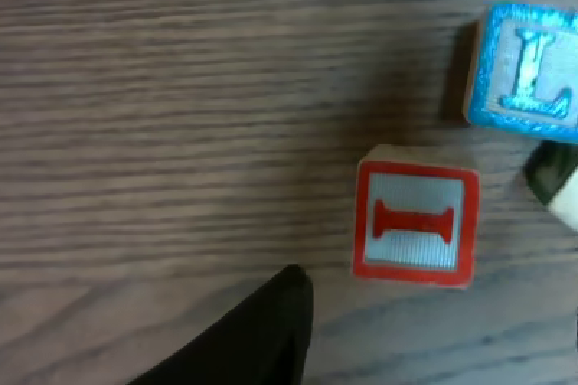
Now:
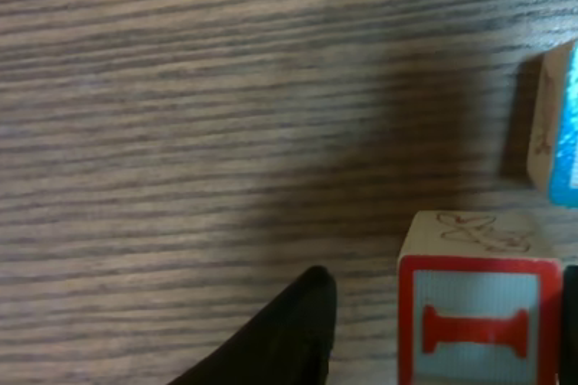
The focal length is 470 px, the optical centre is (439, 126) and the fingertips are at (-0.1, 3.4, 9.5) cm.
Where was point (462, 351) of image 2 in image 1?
[403, 237]
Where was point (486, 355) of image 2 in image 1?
[421, 240]
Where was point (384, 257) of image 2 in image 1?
[346, 182]
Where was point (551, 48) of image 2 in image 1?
[482, 13]
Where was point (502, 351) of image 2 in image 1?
[433, 237]
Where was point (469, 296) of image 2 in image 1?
[410, 194]
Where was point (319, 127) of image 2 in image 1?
[295, 73]
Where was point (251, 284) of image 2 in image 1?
[234, 203]
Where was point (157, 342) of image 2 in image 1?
[152, 251]
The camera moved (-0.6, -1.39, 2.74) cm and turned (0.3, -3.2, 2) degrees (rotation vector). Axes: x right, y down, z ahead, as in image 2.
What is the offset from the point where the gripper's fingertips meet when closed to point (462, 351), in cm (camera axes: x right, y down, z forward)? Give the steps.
Match in image 1: (403, 237)
Lens distortion: small
With the camera's turn undone = (403, 237) rotated by (-0.3, 3.2, -2) degrees = (433, 240)
Shift in y = 240 - 351 = -111 px
Pixels from centre = 240 - 126 = 114 px
Depth = (focal length * move down - pixels from centre * move ahead) / shift = (470 * (-1.39) - 114 * 2.74) / (-111) = (-653.3 - 312.36) / (-111) = -965.66 / (-111) = 8.7 cm
Right of the camera = (x - centre x) * depth / focal length = (462 - 439) * 8.7 / 470 = 0.4 cm
Down from the camera = (y - centre y) * depth / focal length = (351 - 126) * 8.7 / 470 = 4.2 cm
From the fingertips = (right, down, depth) - fingertips = (0.4, 4.2, 8.7) - (-0.1, 3.4, 9.5) = (0.5, 0.8, -0.8) cm
Is that point where the fingertips would close? yes
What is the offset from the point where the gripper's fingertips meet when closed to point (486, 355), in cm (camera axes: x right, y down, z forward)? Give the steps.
Match in image 1: (421, 240)
Lens distortion: small
With the camera's turn undone = (421, 240) rotated by (-0.3, 3.2, -2) degrees = (451, 243)
Shift in y = 243 - 355 = -112 px
Pixels from centre = 243 - 126 = 117 px
Depth = (focal length * move down - pixels from centre * move ahead) / shift = (470 * (-1.39) - 117 * 2.74) / (-112) = (-653.3 - 320.58) / (-112) = -973.88 / (-112) = 8.7 cm
Right of the camera = (x - centre x) * depth / focal length = (486 - 439) * 8.7 / 470 = 0.9 cm
Down from the camera = (y - centre y) * depth / focal length = (355 - 126) * 8.7 / 470 = 4.2 cm
From the fingertips = (right, down, depth) - fingertips = (0.9, 4.2, 8.7) - (-0.1, 3.4, 9.5) = (1.0, 0.8, -0.8) cm
Is that point where the fingertips would close? yes
